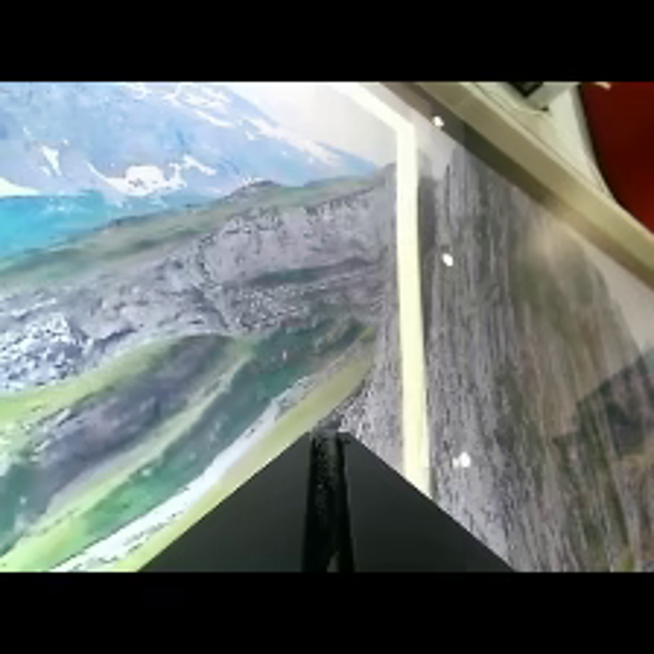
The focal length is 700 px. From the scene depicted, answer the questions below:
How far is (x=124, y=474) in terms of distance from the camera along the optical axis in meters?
0.364

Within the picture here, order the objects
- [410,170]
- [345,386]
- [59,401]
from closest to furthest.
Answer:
[59,401] < [345,386] < [410,170]

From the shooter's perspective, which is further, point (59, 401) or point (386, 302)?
point (386, 302)

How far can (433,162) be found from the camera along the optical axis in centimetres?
74.2

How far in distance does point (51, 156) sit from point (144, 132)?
7.9 centimetres

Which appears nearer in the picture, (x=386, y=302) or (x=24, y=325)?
(x=24, y=325)

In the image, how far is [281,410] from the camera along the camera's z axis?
0.455 meters

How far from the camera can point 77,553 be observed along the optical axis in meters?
0.332

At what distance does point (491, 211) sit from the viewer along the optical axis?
78.6 cm

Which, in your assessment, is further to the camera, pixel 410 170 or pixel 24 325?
pixel 410 170

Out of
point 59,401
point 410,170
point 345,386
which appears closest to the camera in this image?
point 59,401

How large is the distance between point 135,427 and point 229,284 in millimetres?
129

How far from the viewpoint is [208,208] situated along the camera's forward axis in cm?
48.7

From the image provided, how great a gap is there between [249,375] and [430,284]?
0.821ft

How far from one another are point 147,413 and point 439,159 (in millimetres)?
491

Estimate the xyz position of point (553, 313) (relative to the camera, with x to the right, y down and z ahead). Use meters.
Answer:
(0.273, -0.027, 0.778)

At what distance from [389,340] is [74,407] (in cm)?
27.5

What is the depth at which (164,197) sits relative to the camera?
1.529 feet

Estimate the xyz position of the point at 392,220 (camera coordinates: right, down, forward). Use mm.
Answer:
(79, -108, 644)

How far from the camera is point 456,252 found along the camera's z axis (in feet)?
2.268

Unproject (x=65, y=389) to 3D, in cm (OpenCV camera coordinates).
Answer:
(-12.5, 2.7, 36.2)

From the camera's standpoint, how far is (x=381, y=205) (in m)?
0.634

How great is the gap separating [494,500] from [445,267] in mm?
223
